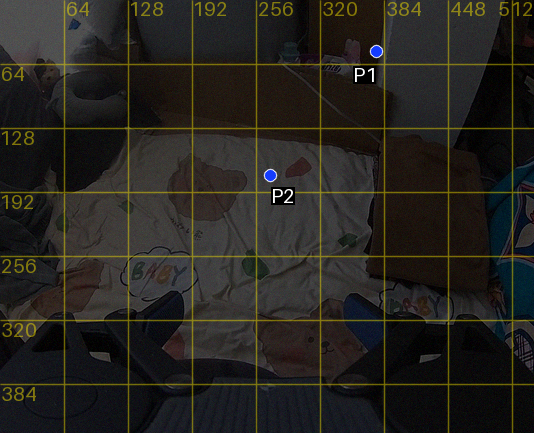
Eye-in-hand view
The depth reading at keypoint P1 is 0.83 meters.
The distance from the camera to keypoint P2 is 0.74 meters.
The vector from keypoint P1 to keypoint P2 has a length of 0.59 meters.
